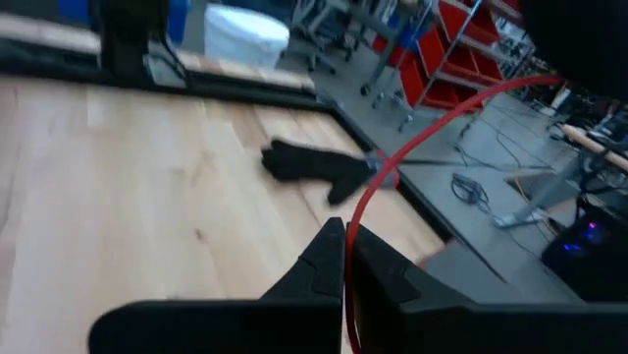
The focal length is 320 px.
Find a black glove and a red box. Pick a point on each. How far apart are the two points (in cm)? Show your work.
Black glove: pixel (292, 162), depth ~ 42.5 cm
Red box: pixel (442, 98), depth ~ 307.3 cm
Offset in the image plane ~ 146.5 cm
Depth offset = 307.3 - 42.5 = 264.8 cm
Total distance = sqrt(offset in the image plane**2 + depth offset**2) = sqrt(146.5**2 + 264.8**2) = 302.6 cm
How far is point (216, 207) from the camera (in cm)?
33.4
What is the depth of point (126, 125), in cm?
38.3
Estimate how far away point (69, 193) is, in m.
0.281
